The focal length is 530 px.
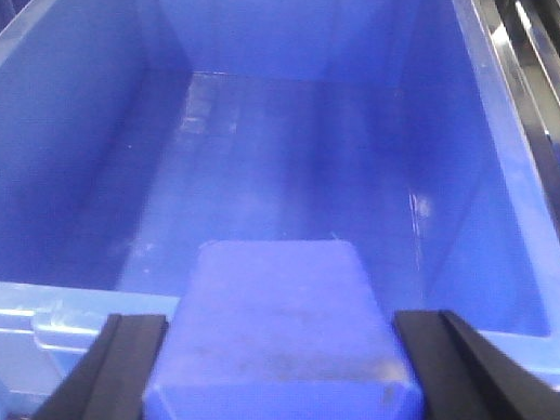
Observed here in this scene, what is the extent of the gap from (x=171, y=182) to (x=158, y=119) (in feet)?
0.342

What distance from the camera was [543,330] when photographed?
0.807 feet

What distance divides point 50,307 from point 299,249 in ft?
0.550

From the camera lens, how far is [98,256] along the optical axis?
463mm

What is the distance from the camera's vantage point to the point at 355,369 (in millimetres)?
78

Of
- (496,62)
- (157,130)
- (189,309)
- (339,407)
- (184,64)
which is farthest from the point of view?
(184,64)

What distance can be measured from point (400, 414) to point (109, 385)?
0.044 meters

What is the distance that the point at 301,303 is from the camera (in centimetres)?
9.4

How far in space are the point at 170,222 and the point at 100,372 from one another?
41.4cm

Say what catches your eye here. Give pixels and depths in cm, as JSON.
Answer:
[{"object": "bin", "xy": [542, 329], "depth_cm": 24.7}]

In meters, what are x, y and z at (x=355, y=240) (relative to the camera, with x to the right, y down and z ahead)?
(0.069, 0.028, 0.486)

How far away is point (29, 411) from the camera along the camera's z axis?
0.347 meters

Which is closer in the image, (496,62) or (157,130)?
(496,62)

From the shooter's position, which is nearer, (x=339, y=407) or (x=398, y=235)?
(x=339, y=407)

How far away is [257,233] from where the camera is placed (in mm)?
490

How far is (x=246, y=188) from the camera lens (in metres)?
0.531

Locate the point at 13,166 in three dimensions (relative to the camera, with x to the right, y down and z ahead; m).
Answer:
(-0.192, -0.032, 0.390)

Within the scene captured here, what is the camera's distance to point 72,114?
1.545 ft
